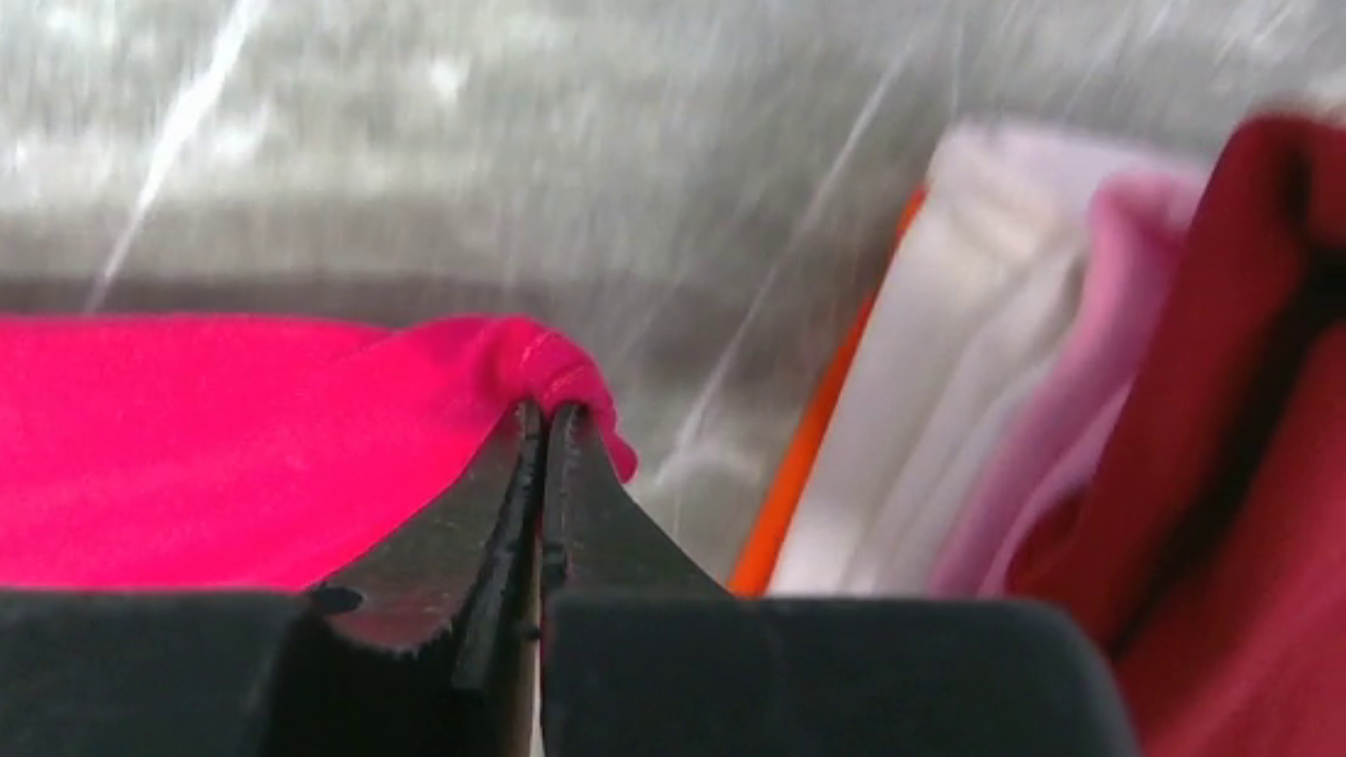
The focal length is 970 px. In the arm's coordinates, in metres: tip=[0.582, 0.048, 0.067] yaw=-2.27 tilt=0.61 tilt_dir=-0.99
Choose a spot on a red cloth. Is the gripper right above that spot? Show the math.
Red cloth: pixel (1195, 557)
Spot straight below the gripper: (522, 352)
Error right in the picture ≈ 0.072 m
Error up in the picture ≈ -0.002 m
Picture right, in the arm's axes = (cos(yaw), sin(yaw)) = (cos(-2.27), sin(-2.27)) = (-0.644, -0.765)
Picture up, in the arm's axes = (-sin(yaw), cos(yaw)) = (0.765, -0.644)
Move = error right × picture right + error up × picture up = 0.072 × (-0.644, -0.765) + (-0.002) × (0.765, -0.644) = (-0.048, -0.054) m
New position = tip + move = (0.582, 0.048) + (-0.048, -0.054) = (0.534, -0.006) m
Length of the move = √((-0.048)² + (-0.054)²) = 0.072 m
Lined up (within 0.02 m)? 0.072 ≥ 0.02, so no
